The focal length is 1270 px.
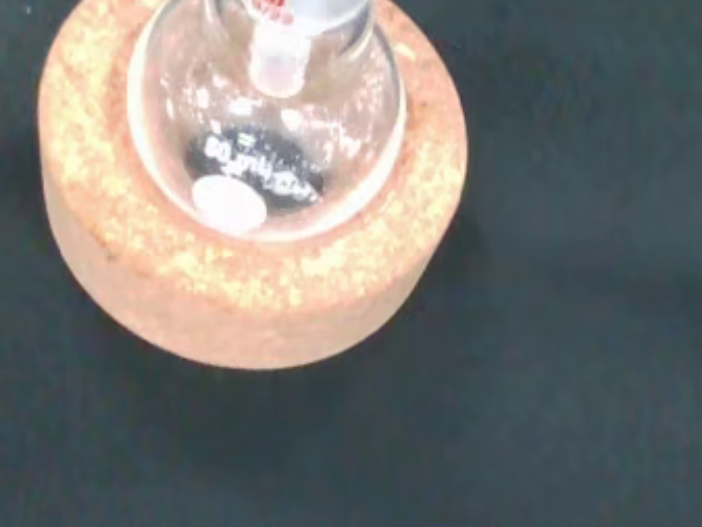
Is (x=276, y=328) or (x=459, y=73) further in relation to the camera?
(x=459, y=73)

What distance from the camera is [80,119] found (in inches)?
9.16

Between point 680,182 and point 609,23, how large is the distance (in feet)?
0.143

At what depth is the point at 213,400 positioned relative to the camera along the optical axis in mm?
246

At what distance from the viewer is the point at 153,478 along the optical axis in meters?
0.237

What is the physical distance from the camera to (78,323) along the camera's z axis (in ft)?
0.812

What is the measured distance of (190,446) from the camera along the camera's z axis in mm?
241

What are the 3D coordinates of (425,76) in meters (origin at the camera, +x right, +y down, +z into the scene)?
(0.015, -0.037, 0.252)

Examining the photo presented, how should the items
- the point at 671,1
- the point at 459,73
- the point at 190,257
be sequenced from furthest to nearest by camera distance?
the point at 671,1 → the point at 459,73 → the point at 190,257

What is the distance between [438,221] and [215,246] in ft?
0.139

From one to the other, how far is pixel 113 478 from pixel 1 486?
0.019m

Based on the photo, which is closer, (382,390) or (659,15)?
(382,390)

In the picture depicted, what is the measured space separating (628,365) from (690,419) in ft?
0.058

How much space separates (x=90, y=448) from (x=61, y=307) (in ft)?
0.094

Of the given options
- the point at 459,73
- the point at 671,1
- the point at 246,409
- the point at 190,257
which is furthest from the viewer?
the point at 671,1

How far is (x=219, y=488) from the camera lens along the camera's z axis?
239mm

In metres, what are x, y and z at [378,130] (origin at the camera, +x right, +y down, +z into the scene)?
(0.005, -0.024, 0.233)

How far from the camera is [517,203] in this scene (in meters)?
0.278

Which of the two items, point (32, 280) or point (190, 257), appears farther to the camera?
point (32, 280)

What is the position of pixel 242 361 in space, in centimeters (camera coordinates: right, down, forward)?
(-2.1, 1.9, 24.6)

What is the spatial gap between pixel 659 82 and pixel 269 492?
0.451 ft

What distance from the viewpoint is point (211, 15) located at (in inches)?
8.48

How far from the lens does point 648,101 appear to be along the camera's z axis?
29.7cm
